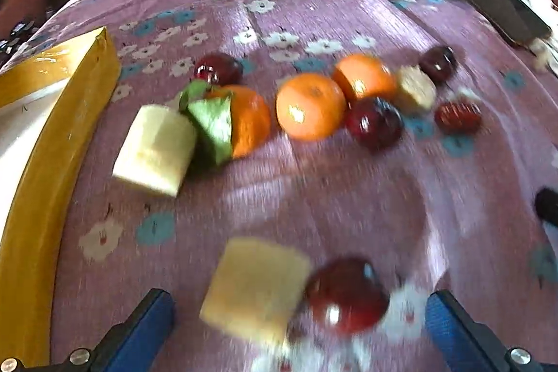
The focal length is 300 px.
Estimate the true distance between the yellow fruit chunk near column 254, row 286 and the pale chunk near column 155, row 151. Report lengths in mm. 66
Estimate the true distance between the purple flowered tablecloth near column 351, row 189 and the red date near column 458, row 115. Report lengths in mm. 79
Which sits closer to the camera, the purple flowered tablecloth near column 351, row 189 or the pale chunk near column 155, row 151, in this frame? pale chunk
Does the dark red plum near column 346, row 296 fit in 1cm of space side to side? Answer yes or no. no
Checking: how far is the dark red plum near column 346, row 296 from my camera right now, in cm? 9.2
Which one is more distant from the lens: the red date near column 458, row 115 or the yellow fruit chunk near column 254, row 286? red date
